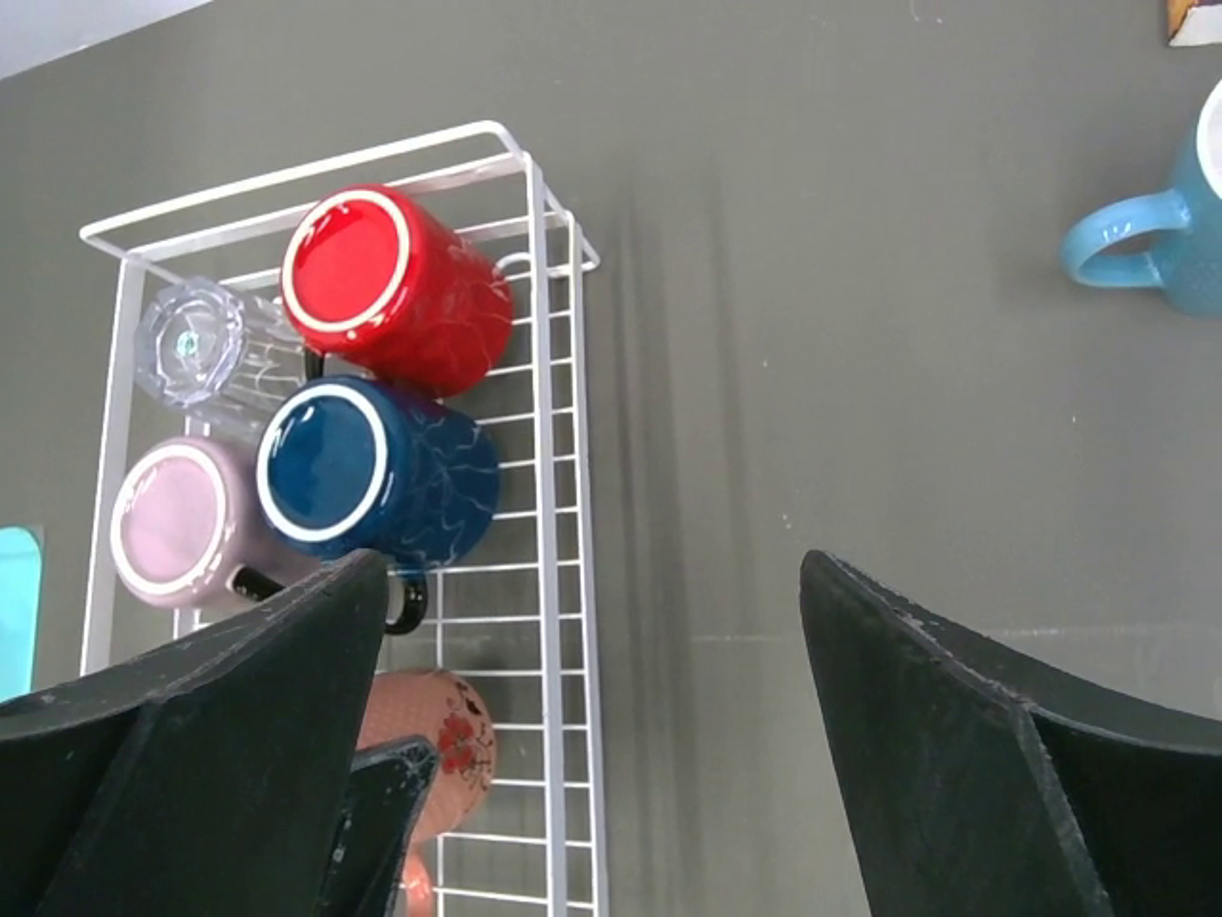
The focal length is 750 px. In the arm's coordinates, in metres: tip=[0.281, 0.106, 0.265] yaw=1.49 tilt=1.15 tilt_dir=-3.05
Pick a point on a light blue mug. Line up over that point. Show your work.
Light blue mug: at (1175, 239)
Going straight down, the gripper lands at: (768, 620)
Error right in the picture ≈ 0.174 m
Error up in the picture ≈ 0.140 m
Picture right, in the arm's axes = (cos(yaw), sin(yaw)) = (cos(1.49), sin(1.49)) = (0.081, 0.997)
Picture up, in the arm's axes = (-sin(yaw), cos(yaw)) = (-0.997, 0.081)
Move = error right · picture right + error up · picture up = 0.174 · (0.081, 0.997) + 0.140 · (-0.997, 0.081) = (-0.125, 0.185) m
Goal = tip + move = (0.281, 0.106) + (-0.125, 0.185) = (0.156, 0.291) m
Distance to move = √((-0.125)² + 0.185²) = 0.223 m
Lined up before moving (within 0.02 m)? 0.223 ≥ 0.02, so no
